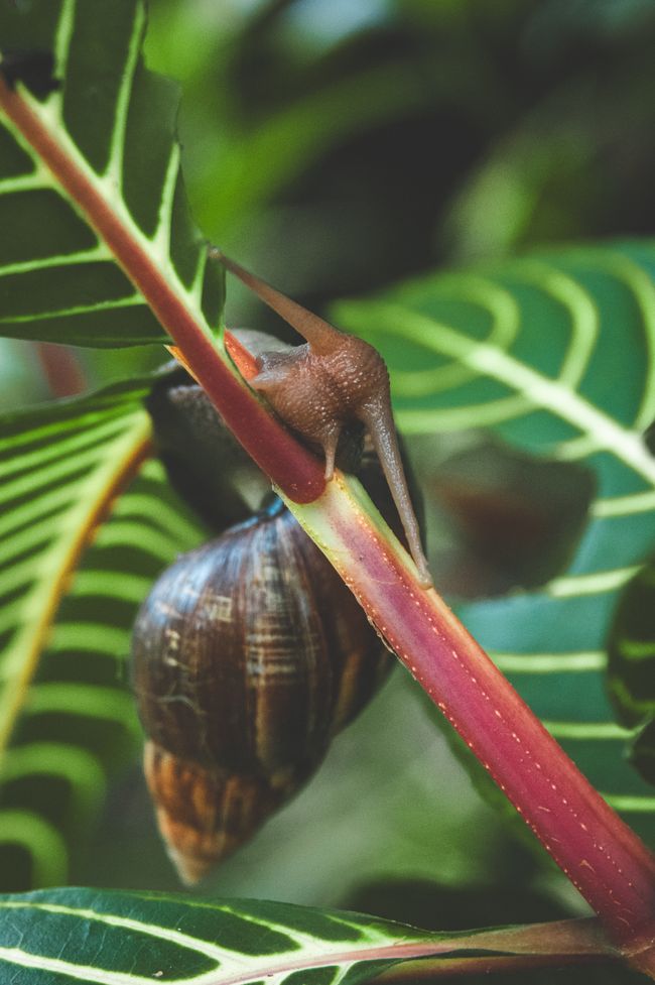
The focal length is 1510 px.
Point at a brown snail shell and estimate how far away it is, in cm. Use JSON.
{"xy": [244, 683], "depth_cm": 20.3}
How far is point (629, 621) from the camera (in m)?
0.20
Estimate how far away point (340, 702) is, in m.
0.21
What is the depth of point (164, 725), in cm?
21.4
